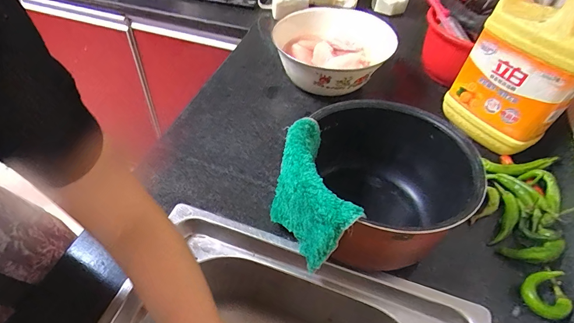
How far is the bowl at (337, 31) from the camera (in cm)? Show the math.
Opposite edges: (271, 40), (398, 40)
True size ≈ 23.7 cm
Size in the image = 398 - 271 = 127 px
Focal length ≈ 330 px
Depth = focal length × true size / size in the image = 330 × 23.7 / 127 = 61.6 cm
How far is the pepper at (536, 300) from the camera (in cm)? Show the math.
Opposite edges: (521, 300), (571, 300)
True size ≈ 5.7 cm
Size in the image = 571 - 521 = 50 px
Depth = focal length × true size / size in the image = 330 × 5.7 / 50 = 37.6 cm
